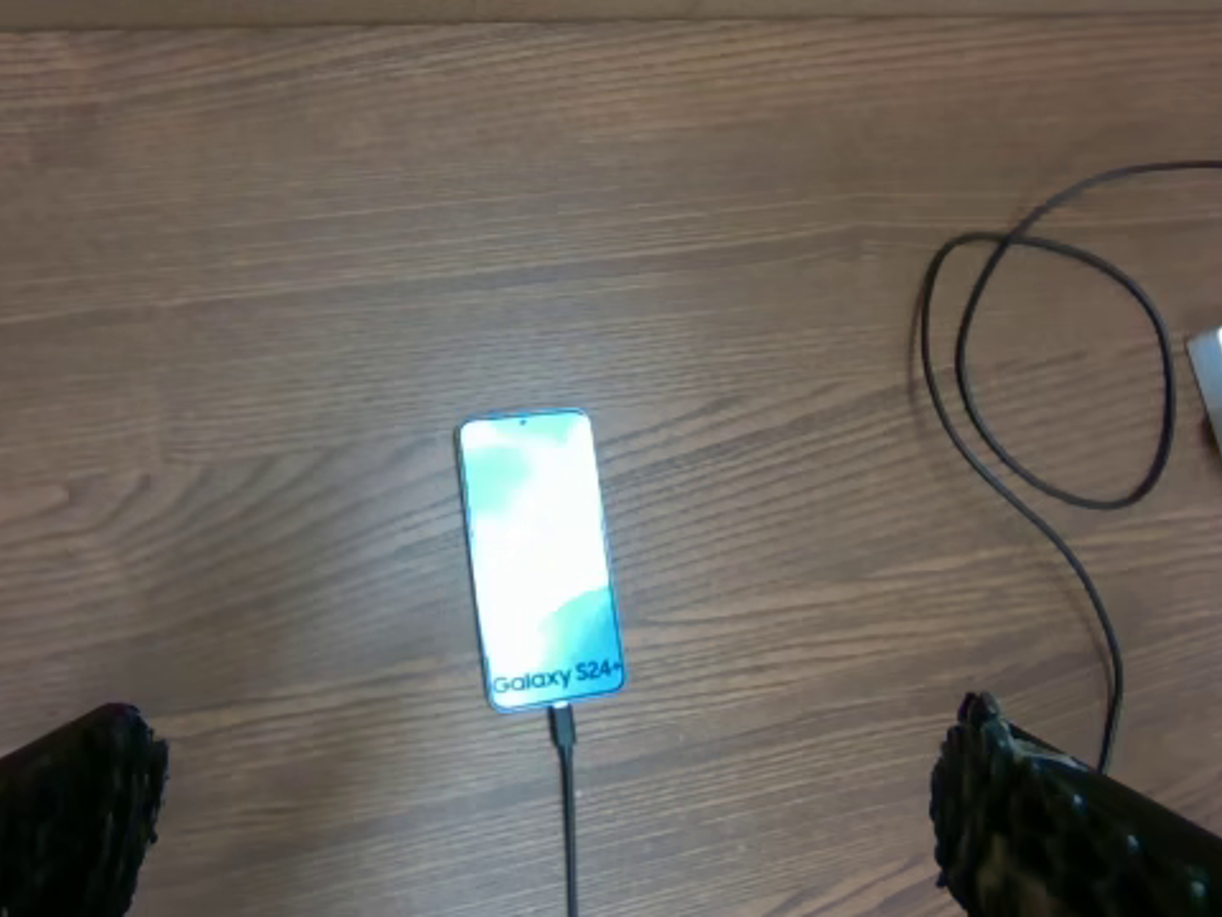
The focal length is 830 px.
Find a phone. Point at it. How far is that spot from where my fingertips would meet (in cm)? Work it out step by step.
Where the fingertips would meet: at (551, 753), depth ≈ 9.5 cm
Phone: at (533, 492), depth ≈ 45.9 cm
Ahead = object depth − fingertip depth = 45.9 − 9.5 = 36.4 cm
Right of the fingertips ≈ -1.4 cm
Down from the fingertips ≈ -1.6 cm
Distance = √(ahead² + right² + down²) = √(36.4² + (-1.4)² + (-1.6)²) = 36.5 cm
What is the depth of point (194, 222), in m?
0.454
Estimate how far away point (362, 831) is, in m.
0.418
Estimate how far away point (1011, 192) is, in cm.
57.7
